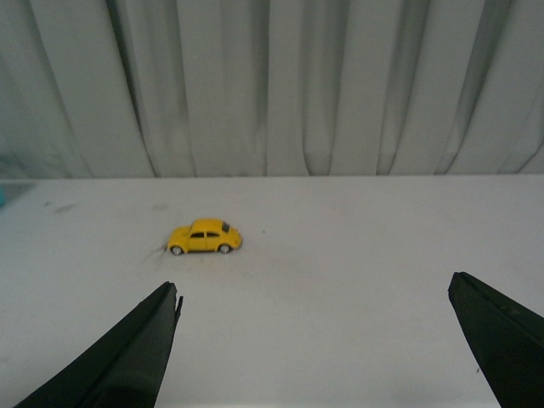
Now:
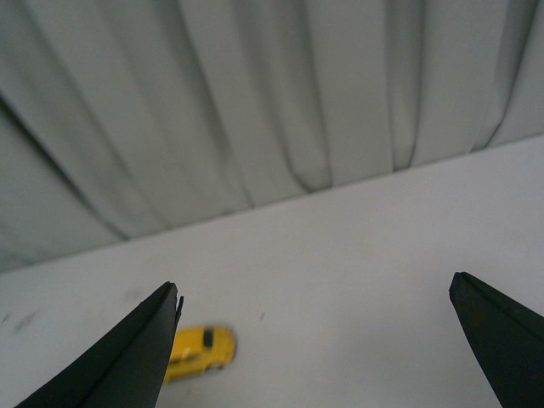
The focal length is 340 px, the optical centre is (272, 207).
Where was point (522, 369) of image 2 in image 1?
on the gripper
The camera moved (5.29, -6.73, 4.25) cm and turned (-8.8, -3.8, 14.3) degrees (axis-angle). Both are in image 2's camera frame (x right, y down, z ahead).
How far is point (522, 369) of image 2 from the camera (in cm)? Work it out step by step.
Same point in image 1: it moves with the camera, so can't triangulate
Depth ≈ 7.4 cm
